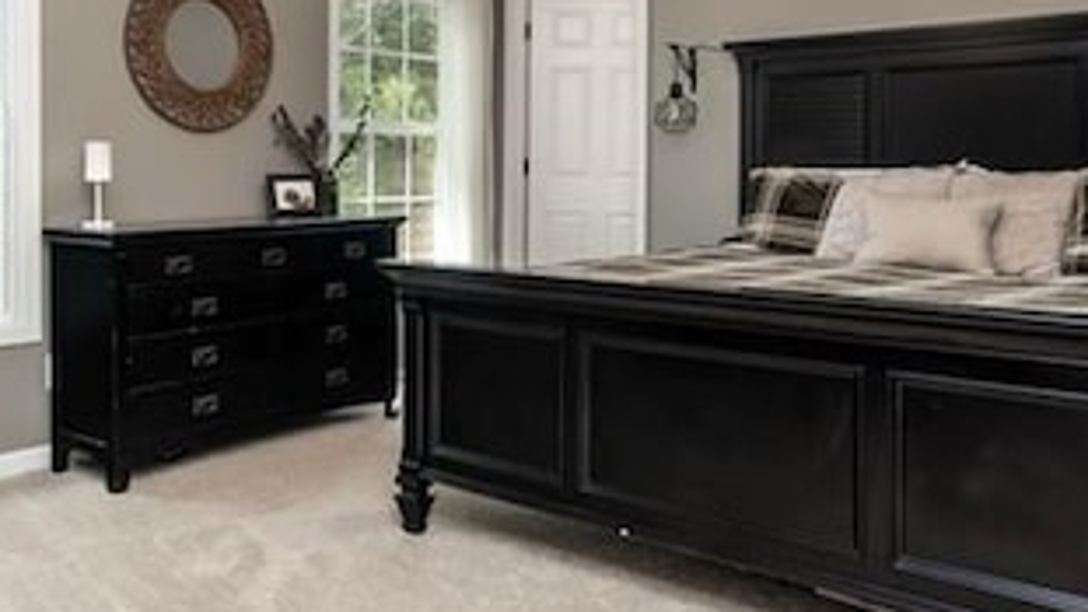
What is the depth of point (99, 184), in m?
3.96
